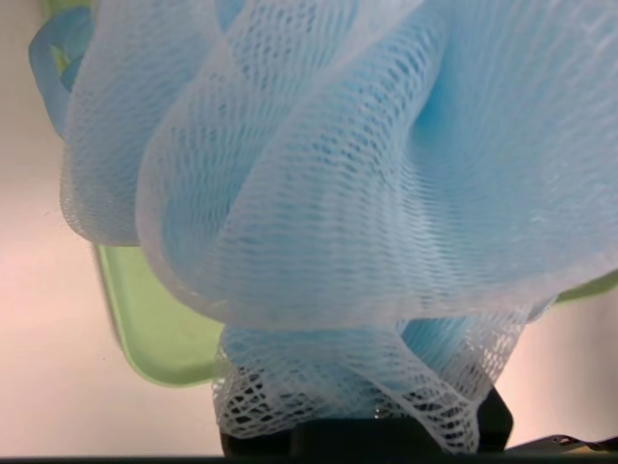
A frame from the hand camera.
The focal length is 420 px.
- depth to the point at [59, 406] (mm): 255
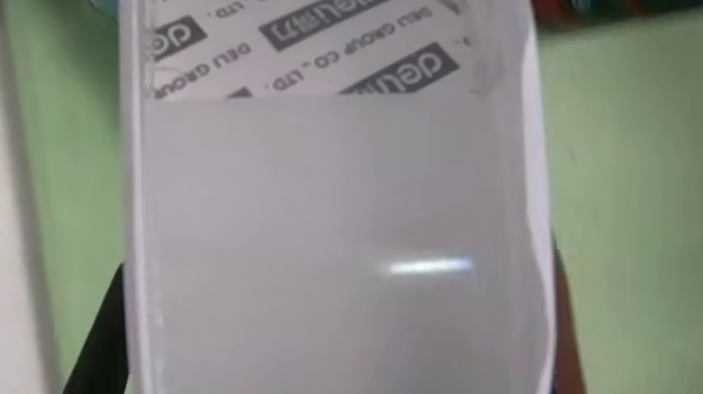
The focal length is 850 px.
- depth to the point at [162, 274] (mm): 70
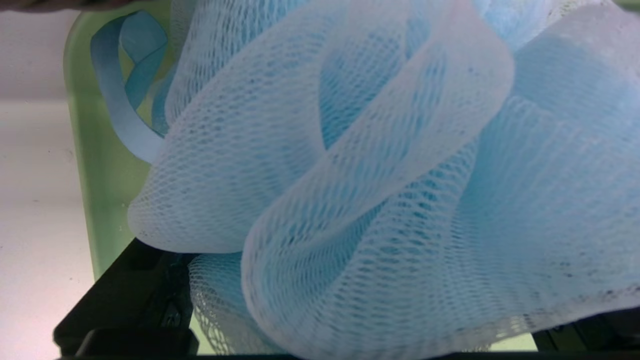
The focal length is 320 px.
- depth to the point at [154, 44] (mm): 125
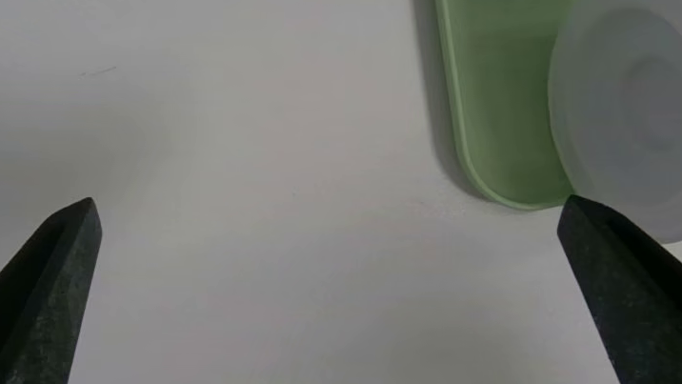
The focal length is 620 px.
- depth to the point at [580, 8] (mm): 267
